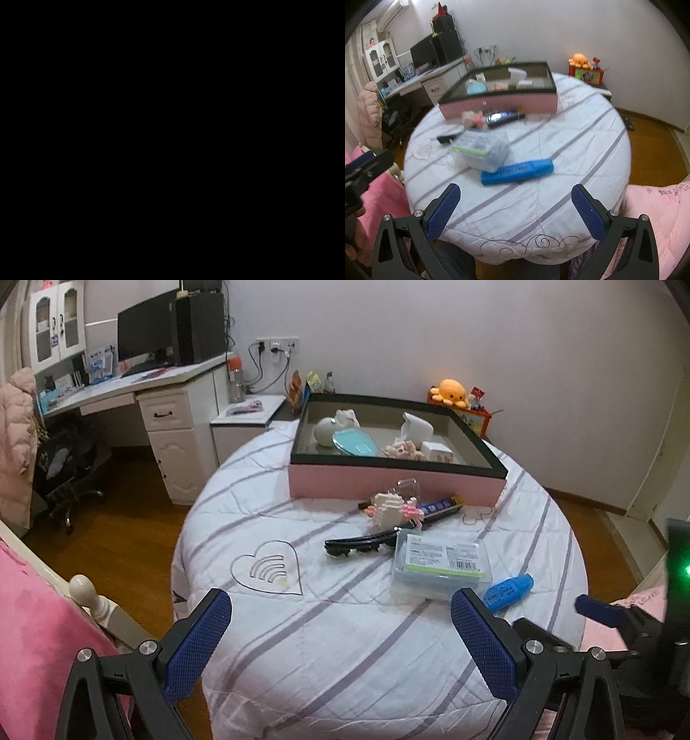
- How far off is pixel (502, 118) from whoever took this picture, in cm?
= 25.9
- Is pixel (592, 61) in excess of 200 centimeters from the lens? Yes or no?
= No.
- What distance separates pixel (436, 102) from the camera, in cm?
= 117.7
